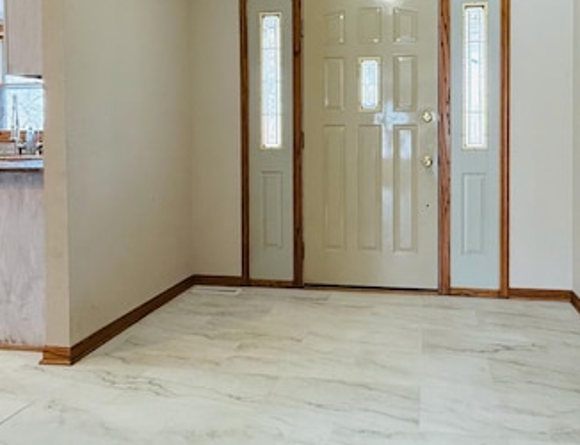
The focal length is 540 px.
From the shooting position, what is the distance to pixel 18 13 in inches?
103

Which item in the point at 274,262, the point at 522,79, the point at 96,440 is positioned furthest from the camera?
the point at 274,262

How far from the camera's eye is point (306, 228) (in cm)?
374

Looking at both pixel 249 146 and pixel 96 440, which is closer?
pixel 96 440

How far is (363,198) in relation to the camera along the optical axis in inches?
142

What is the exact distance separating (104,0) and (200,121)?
1.21 metres

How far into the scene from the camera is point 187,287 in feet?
12.7

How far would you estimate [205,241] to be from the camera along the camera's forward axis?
392cm

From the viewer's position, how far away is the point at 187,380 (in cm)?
243

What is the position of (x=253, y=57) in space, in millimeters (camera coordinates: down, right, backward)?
(-1157, -248, -3650)

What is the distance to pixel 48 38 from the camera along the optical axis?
247 centimetres

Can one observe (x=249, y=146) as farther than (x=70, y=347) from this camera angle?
Yes

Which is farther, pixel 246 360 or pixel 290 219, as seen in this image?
pixel 290 219

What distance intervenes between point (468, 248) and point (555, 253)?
534mm

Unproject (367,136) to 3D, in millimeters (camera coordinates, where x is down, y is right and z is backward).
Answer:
(-590, 527, -3530)

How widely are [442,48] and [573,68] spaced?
32.0 inches

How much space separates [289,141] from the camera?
145 inches

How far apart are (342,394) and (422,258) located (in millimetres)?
1536

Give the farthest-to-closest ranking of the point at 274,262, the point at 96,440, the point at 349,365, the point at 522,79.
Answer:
the point at 274,262 → the point at 522,79 → the point at 349,365 → the point at 96,440

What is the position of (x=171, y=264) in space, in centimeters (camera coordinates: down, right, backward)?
(25, -76, -363)

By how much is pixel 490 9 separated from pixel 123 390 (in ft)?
9.64

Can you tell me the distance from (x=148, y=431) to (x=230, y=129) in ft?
7.28

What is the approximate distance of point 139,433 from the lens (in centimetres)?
202
